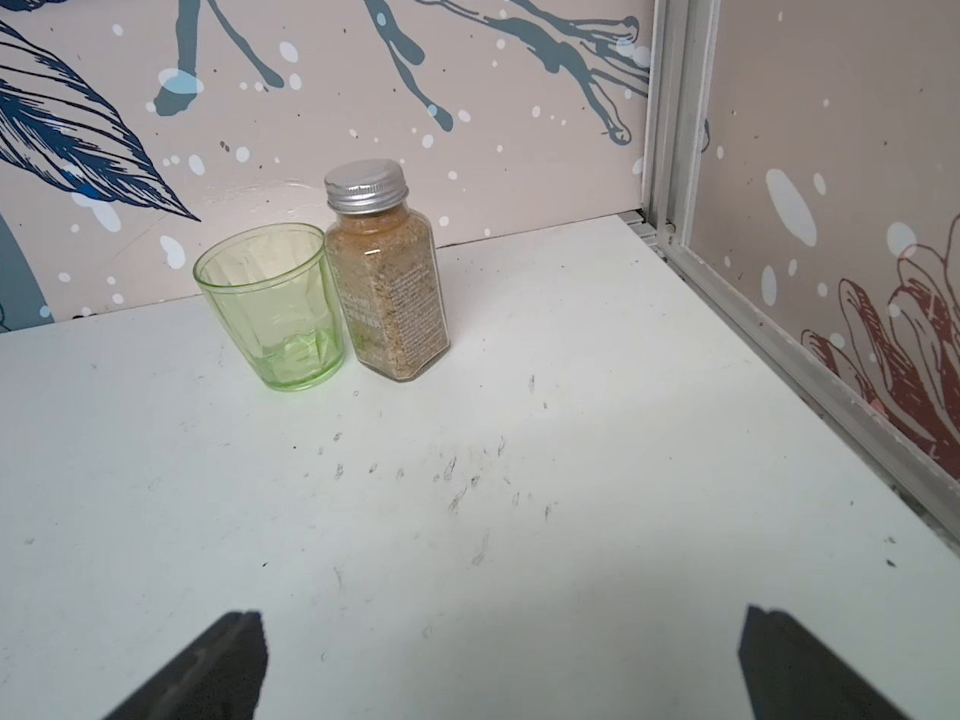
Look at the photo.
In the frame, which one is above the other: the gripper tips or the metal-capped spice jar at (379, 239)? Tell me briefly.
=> The metal-capped spice jar at (379, 239) appears above the gripper tips in the frame.
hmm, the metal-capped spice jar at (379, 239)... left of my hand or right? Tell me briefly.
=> Confirmed: left.
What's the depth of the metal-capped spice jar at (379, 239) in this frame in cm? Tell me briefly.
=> It's roughly 27 cm from the lens.
